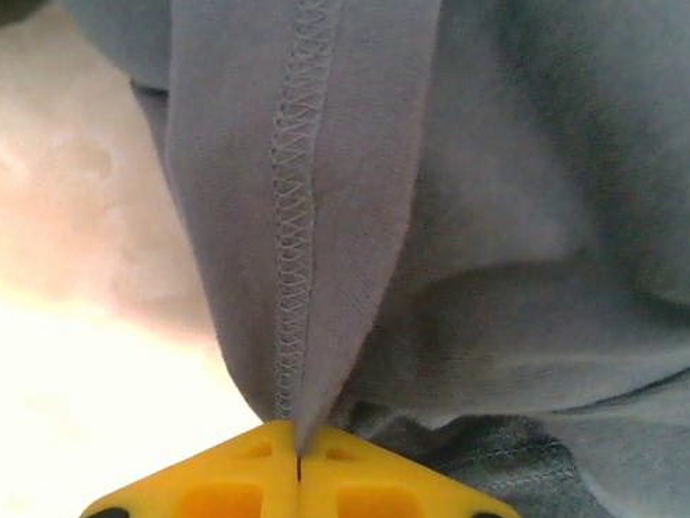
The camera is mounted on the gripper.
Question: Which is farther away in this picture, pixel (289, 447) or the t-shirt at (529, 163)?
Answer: the t-shirt at (529, 163)

